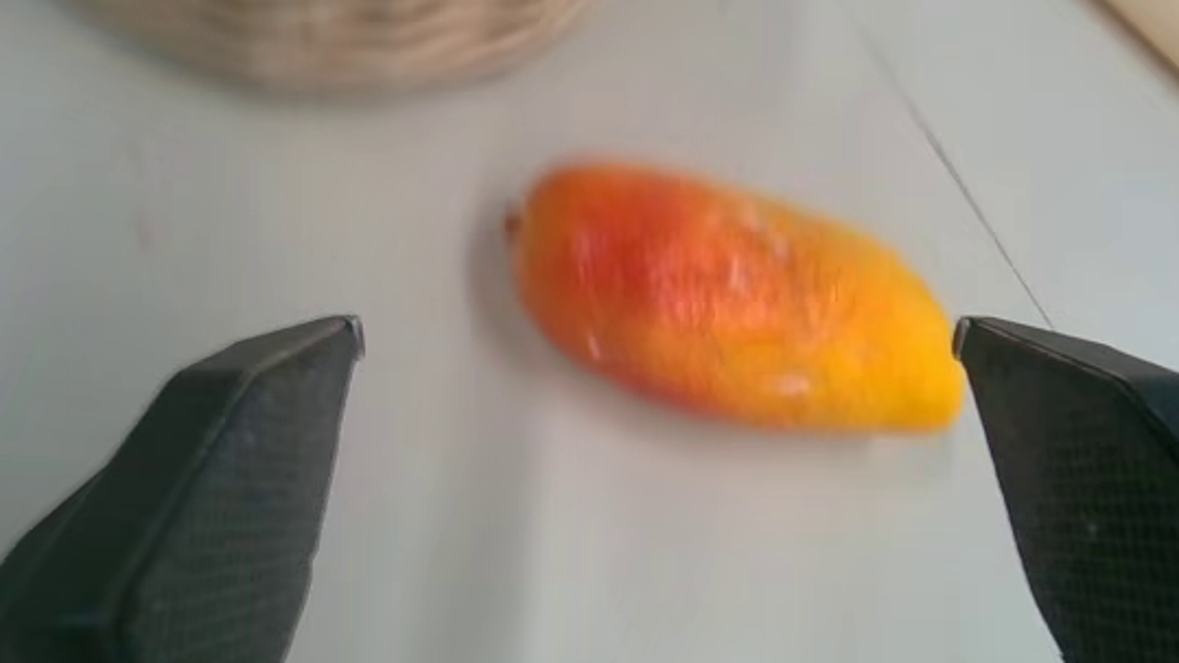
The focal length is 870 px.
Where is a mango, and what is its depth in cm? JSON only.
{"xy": [725, 300], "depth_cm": 18.1}
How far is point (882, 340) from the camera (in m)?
0.194
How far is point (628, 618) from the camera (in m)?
0.190
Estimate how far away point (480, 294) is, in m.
0.209
